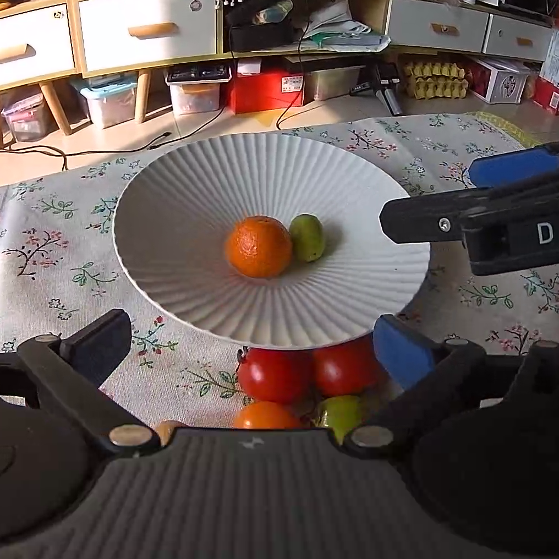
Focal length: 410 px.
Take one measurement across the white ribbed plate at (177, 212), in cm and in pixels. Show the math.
Actual span ~ 19.7 cm
Edge pixels: (114, 216), (427, 265)
Apparent span = sqrt((427 - 114)**2 + (265 - 216)**2) = 317 px
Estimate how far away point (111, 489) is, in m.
0.046
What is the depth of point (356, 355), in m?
0.197
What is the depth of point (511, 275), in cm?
26.8
